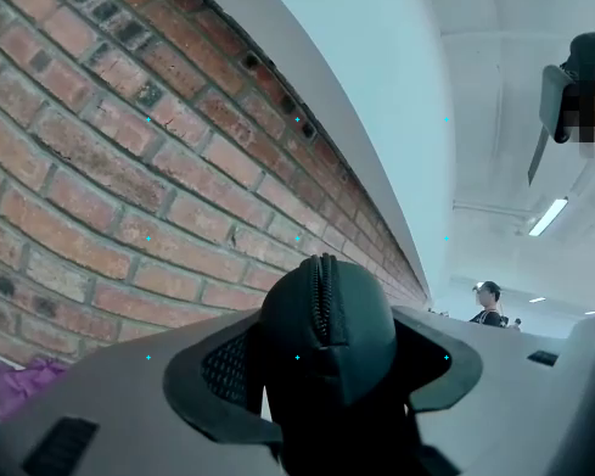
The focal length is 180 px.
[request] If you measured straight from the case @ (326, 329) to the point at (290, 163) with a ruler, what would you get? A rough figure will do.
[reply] About 375 mm apart.
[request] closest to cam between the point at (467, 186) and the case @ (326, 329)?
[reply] The case @ (326, 329) is in front.
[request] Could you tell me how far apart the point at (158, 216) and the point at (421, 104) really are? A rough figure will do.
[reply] Straight line: 870 mm.
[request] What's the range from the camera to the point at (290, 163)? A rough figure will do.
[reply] Approximately 387 mm.
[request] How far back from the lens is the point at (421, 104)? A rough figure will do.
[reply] That's 499 mm.
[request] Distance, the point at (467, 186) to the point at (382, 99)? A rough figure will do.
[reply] I get 3079 mm.
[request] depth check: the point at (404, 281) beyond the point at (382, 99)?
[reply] yep
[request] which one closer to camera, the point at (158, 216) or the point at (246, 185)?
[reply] the point at (158, 216)
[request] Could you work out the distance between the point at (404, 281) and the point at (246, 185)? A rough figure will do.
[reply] I get 1483 mm.
